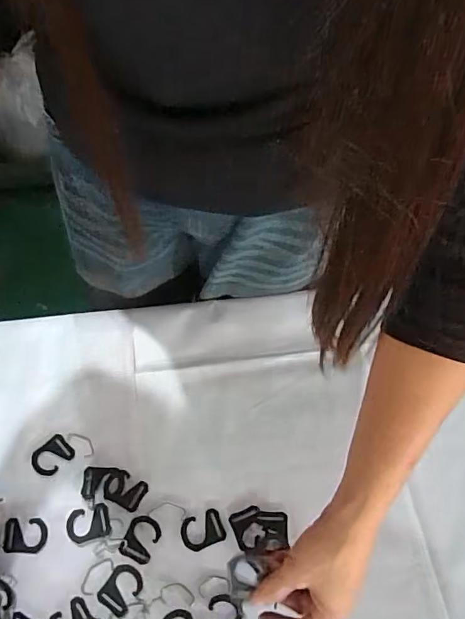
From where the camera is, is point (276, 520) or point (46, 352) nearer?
point (276, 520)

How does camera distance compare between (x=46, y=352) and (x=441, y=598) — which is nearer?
(x=441, y=598)

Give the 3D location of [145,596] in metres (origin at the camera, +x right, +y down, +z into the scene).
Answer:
(-0.087, 0.285, 0.418)

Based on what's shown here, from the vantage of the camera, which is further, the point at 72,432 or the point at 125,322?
the point at 125,322

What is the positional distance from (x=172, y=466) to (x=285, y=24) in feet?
1.290

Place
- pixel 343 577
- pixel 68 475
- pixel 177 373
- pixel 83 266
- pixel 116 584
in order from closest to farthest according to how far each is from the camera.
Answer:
pixel 343 577
pixel 116 584
pixel 68 475
pixel 177 373
pixel 83 266

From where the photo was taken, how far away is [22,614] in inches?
15.85

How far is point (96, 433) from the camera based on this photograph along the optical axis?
0.496 m

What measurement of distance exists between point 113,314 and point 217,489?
0.248 m

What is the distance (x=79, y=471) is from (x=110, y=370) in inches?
4.76

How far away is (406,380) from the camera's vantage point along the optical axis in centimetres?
31.3

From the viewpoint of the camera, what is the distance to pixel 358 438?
342 millimetres

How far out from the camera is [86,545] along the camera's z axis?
17.21 inches

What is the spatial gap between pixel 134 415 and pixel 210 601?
21.0 cm

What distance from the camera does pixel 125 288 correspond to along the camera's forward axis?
1.874 ft

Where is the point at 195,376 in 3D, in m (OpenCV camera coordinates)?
(-0.045, 0.083, 0.538)

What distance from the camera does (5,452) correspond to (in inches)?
19.12

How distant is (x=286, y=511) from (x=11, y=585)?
288mm

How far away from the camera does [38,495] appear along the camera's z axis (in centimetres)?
46.4

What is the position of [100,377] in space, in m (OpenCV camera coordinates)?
(-0.155, 0.083, 0.528)

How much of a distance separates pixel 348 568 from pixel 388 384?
13.6 centimetres

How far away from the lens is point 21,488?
0.467m

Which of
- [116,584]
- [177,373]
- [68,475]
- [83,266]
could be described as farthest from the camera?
[83,266]
